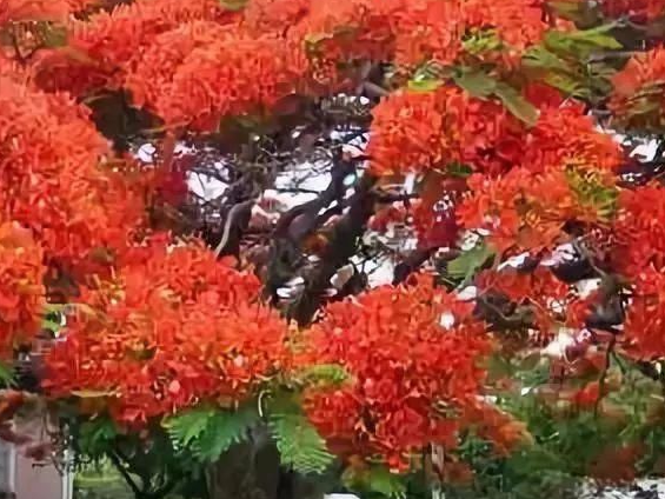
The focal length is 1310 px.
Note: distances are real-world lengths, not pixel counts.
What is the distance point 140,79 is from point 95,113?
594 millimetres

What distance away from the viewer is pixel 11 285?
13.6 ft

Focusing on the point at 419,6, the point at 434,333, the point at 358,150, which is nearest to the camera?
the point at 434,333

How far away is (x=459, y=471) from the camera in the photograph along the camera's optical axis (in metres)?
11.0

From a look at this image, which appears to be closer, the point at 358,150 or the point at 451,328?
the point at 451,328

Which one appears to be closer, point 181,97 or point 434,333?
point 434,333

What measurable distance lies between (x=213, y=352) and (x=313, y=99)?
83.9 inches

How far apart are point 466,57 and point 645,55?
1.06 m

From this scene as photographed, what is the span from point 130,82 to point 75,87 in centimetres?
42

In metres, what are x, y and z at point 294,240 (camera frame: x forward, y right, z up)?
(8.27, -0.24, 0.06)

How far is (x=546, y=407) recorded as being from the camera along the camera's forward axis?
14.7 metres

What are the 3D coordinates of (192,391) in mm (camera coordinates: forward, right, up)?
(4425, -474, -479)

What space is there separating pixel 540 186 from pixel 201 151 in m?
2.28

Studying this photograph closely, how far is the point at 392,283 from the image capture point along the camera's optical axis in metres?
6.97

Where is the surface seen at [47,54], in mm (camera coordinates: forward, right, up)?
(6590, -1453, 993)

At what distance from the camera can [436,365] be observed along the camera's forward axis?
482 cm

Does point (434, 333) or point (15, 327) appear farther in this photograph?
point (434, 333)

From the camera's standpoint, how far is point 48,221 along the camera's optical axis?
15.6 feet

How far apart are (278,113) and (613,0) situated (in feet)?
7.07

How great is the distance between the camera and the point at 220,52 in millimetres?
6085

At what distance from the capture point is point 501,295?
231 inches

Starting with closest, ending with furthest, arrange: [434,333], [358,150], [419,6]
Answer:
[434,333], [419,6], [358,150]

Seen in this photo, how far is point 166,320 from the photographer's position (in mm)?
4615
